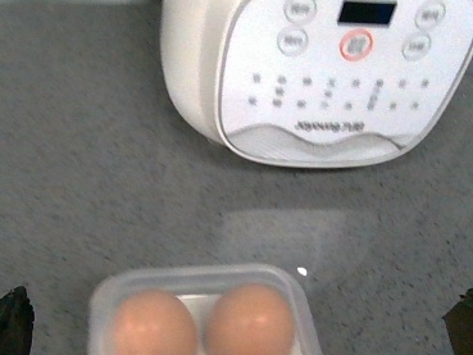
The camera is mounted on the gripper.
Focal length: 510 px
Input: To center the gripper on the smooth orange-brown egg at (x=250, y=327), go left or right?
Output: right
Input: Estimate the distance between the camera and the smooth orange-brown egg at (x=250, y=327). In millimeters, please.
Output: 222 millimetres
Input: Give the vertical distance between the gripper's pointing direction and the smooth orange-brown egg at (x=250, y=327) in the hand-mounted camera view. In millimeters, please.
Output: down by 89 millimetres
